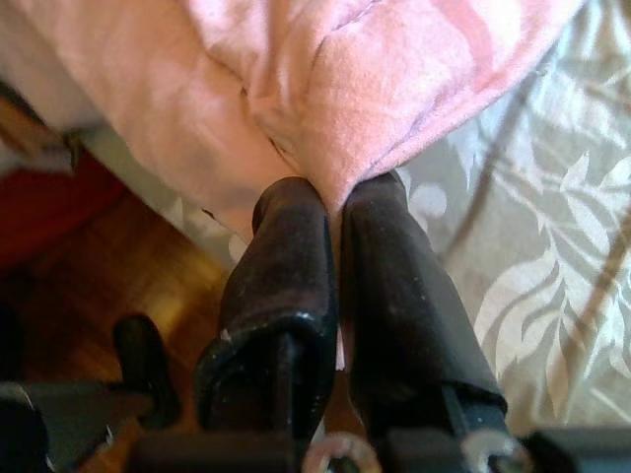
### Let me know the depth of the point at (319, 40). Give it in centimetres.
8.8 cm

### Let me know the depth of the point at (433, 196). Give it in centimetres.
24.8 cm

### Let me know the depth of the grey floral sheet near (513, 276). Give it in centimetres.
25.3 cm

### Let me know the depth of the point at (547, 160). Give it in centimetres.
25.5 cm

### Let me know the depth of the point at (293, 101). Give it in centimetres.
9.0 cm

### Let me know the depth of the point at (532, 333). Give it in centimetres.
25.3 cm

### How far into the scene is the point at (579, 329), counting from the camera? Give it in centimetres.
25.6 cm

